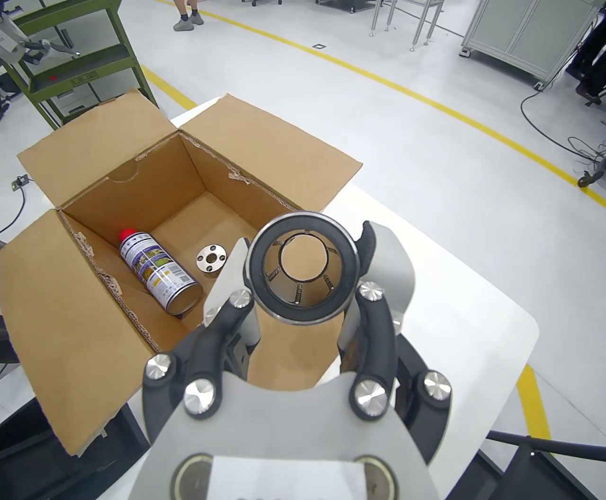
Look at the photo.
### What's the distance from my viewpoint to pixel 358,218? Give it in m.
around 0.483m

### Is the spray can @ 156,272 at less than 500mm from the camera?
yep

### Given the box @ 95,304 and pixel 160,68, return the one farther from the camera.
pixel 160,68

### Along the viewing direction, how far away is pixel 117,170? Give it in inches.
around 13.8in

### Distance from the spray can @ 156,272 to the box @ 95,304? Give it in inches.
around 4.6in

